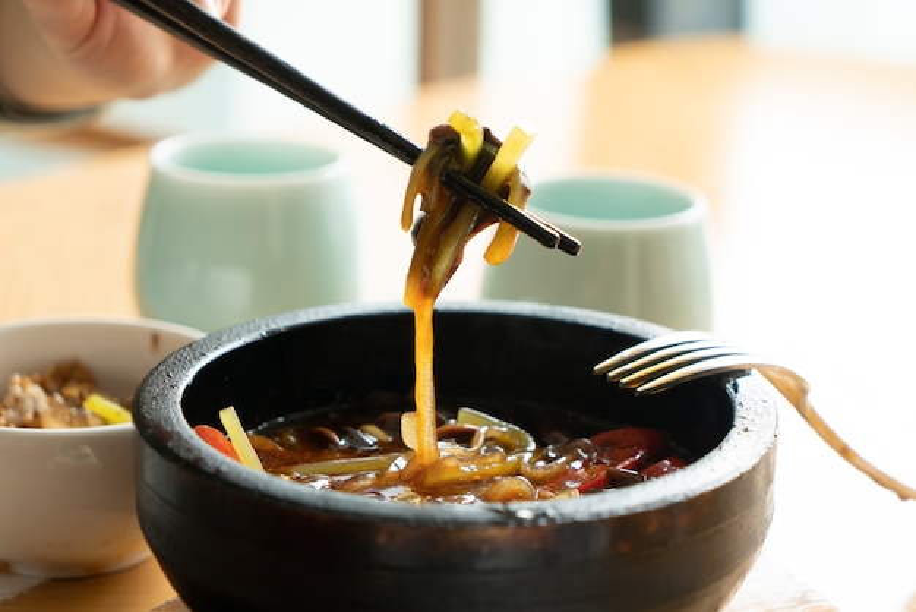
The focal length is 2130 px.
[request] What depth would a depth sensor at the camera report for the bowl rim at [359, 507]? (in inches) Tell me briefly.
[reply] Around 21.5in.
[request] What depth would a depth sensor at the camera report for the green ceramic cup at [618, 251]? (in inches) Tell me briefly.
[reply] Around 30.4in.
[request] What depth would a depth sensor at the camera report for pixel [815, 303]? (in inches) Tell me briefly.
[reply] Around 37.2in.
[request] What depth would a depth sensor at the camera report for pixel [94, 464]? (in inches) Tell me briefly.
[reply] Around 25.5in.
[request] What depth would a depth sensor at the camera report for pixel [804, 281]? (in inches) Tell me briefly.
[reply] Around 38.4in.
